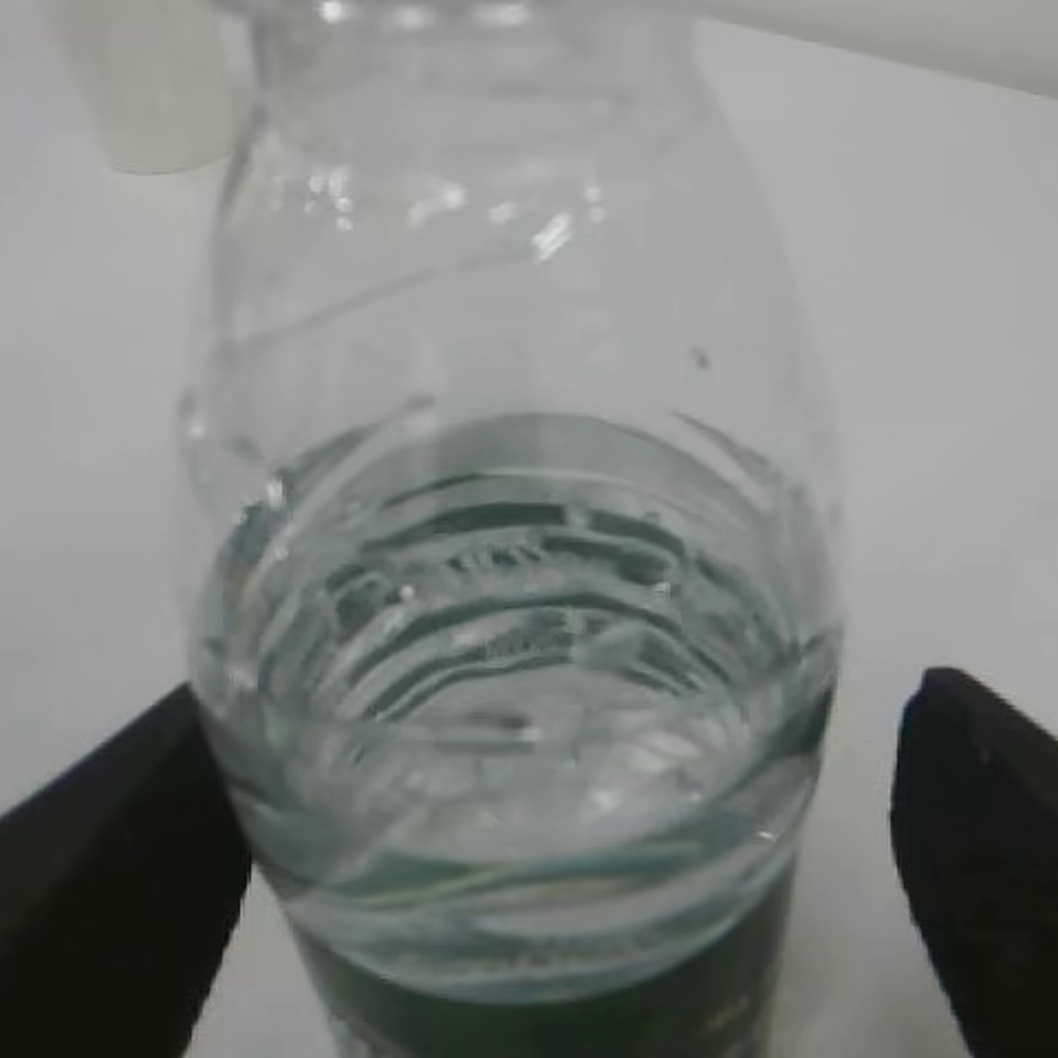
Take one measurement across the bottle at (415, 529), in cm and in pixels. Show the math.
Physical size ≈ 15.6 cm
Edge pixels: (186, 529), (836, 529)
Size in pixels = 836 − 186 = 650 px
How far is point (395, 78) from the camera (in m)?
0.48
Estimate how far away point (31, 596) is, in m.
0.25
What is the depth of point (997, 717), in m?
0.11
